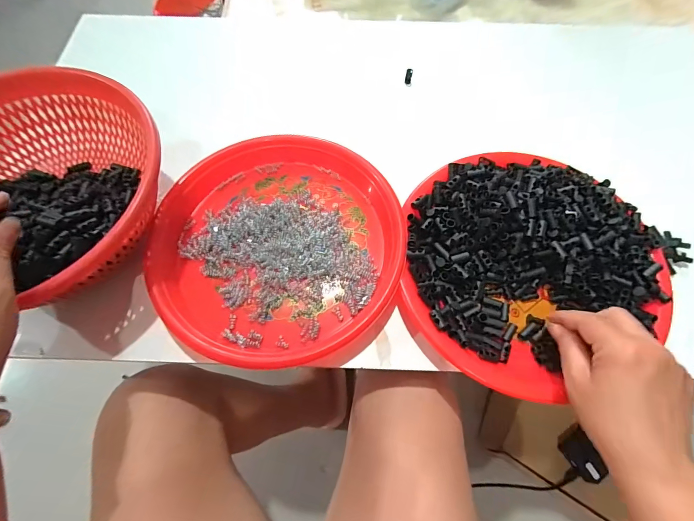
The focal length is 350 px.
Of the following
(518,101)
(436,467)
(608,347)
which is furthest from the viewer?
(518,101)

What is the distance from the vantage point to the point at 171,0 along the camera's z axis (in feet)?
3.194

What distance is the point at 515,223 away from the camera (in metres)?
0.345

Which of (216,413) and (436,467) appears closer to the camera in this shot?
(436,467)

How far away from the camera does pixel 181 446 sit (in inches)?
14.43

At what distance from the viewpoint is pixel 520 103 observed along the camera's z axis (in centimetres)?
56.8

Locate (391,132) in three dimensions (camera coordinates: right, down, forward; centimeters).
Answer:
(7.6, -21.8, 60.4)

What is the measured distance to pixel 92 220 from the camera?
0.320m

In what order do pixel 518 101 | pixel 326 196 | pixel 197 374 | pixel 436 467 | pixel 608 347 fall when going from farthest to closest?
pixel 518 101 → pixel 197 374 → pixel 326 196 → pixel 436 467 → pixel 608 347

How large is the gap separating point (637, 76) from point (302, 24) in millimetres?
517

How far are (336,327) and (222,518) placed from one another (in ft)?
0.815

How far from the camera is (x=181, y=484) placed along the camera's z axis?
36.2 cm

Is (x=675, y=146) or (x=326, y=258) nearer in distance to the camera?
(x=326, y=258)

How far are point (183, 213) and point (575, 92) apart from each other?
0.581 metres

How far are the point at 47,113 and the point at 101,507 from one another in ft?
1.357

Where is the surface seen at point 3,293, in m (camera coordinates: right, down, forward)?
(-0.217, 0.021, 0.223)

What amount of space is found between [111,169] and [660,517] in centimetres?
55.6

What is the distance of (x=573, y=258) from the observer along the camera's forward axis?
0.333 m

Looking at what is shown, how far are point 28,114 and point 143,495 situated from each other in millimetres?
420

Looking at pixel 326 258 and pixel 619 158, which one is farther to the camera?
pixel 619 158

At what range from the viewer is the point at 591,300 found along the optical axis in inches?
13.00

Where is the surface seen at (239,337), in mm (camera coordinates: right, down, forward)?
(-103, 73, 339)

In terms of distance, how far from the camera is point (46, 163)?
1.356 ft
